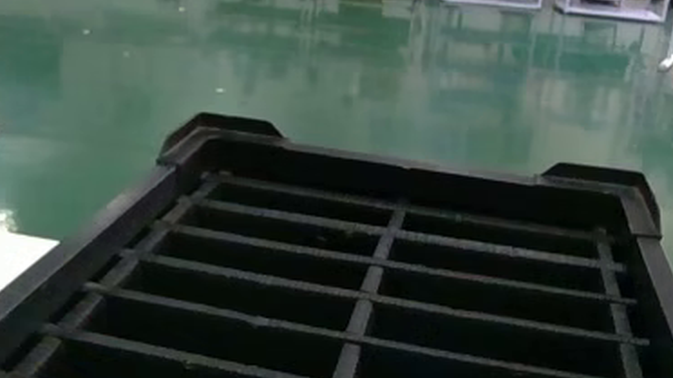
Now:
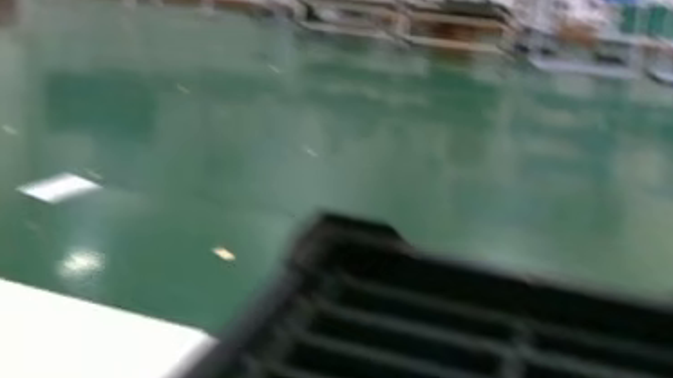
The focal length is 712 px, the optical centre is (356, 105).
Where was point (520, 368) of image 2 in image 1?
[390, 243]
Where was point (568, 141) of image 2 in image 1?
[477, 73]
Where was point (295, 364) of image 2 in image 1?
[171, 254]
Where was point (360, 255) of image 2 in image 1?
[240, 154]
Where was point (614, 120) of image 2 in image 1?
[520, 51]
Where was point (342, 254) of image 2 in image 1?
[223, 153]
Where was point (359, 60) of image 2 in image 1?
out of view
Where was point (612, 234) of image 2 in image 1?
[517, 157]
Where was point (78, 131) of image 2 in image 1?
out of view
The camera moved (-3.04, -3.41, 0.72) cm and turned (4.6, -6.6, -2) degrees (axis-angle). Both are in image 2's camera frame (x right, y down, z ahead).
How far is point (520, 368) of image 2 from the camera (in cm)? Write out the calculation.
In image 1: (390, 243)
Lens distortion: small
Without the rotation = (390, 243) rotated by (-4.6, 6.6, 2) degrees = (468, 308)
Parallax in y = 308 - 368 = -60 px
Pixels from centre = 308 - 105 = 203 px
Depth = (focal length × move down - pixels from centre × move ahead) / parallax = (712 × (-3.41) - 203 × 0.72) / (-60) = (-2427.92 - 146.16) / (-60) = -2574.08 / (-60) = 42.9 cm
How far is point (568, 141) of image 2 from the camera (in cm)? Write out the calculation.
In image 1: (477, 73)
Lens distortion: small
Without the rotation = (477, 73) rotated by (-4.6, 6.6, 2) degrees = (564, 136)
Parallax in y = 136 - 141 = -5 px, too small to triangulate
Depth ≈ 425.1 cm
